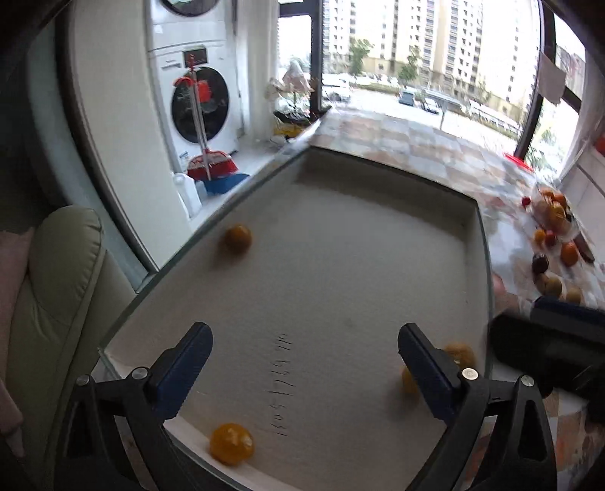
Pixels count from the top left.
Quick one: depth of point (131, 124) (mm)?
497 millimeters
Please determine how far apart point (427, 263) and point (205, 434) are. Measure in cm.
20.6 centimeters
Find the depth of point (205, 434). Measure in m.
0.094 meters
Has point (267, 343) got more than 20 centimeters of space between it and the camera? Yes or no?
no
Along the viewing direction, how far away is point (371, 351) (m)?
0.133 meters
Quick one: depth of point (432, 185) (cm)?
21.3 centimeters
